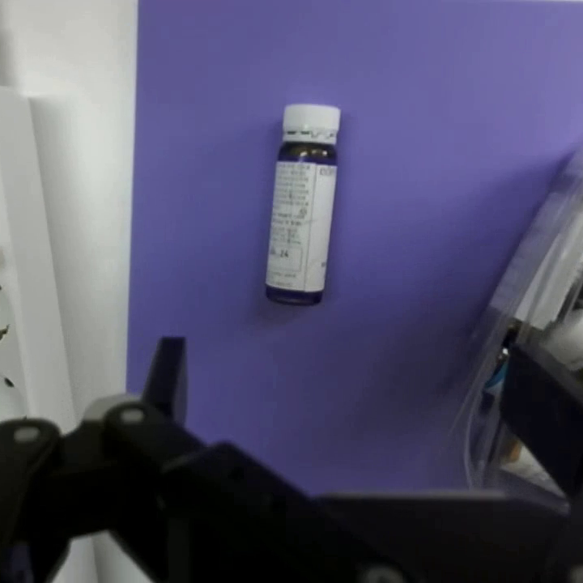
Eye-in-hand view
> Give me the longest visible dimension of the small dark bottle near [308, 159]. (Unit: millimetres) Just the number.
76
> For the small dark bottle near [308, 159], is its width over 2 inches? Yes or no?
no
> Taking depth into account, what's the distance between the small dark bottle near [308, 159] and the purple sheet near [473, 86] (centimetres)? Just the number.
7.6
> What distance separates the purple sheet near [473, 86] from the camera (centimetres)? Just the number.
23.7
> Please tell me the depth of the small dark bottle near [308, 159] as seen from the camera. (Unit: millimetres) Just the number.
224
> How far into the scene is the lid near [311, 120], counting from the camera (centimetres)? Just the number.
22.2
